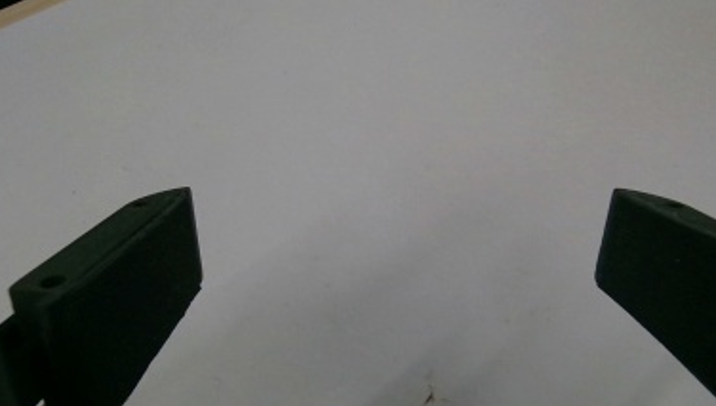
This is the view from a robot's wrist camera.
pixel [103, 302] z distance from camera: 6 cm
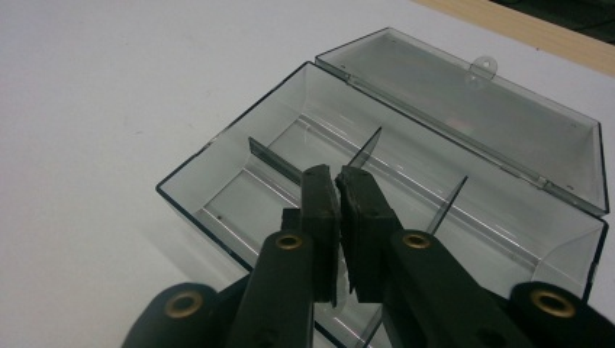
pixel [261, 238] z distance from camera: 19 cm
